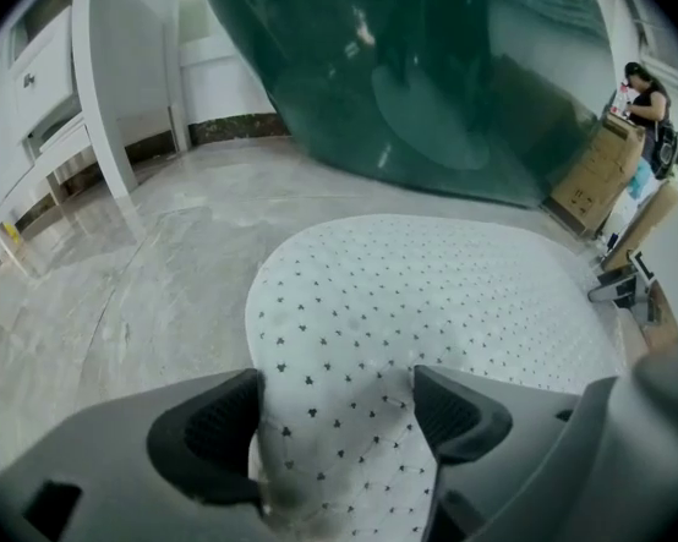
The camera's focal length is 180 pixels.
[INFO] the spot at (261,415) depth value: 2.7 inches.
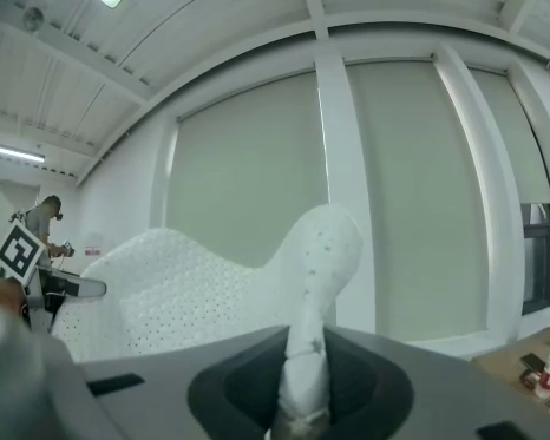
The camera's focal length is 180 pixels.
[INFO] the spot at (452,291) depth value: 27.2 inches.
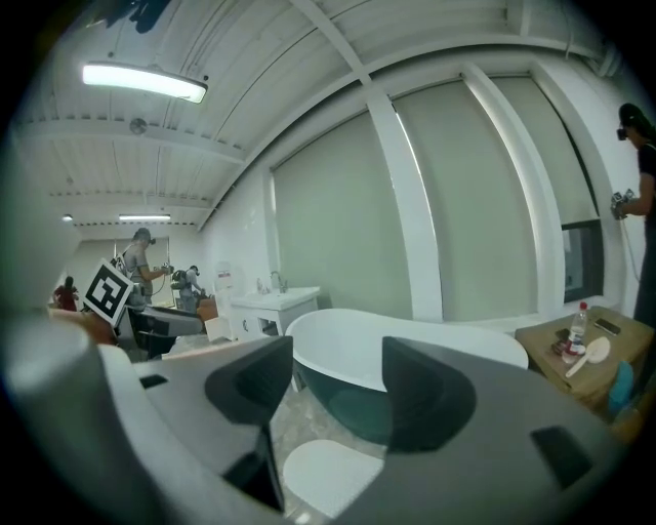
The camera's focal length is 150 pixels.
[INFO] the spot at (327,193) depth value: 60.7 inches.
